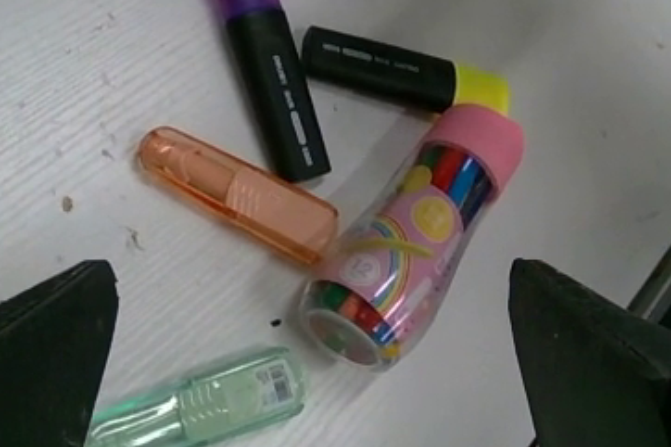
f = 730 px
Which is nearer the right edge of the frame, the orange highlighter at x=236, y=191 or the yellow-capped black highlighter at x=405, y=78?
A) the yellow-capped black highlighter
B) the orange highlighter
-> A
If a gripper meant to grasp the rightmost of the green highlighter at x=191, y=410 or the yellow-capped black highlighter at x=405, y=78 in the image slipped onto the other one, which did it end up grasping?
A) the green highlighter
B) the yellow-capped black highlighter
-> A
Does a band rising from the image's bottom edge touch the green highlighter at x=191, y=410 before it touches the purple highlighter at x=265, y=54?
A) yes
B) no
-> A
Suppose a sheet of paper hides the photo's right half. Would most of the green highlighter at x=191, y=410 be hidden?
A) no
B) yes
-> A
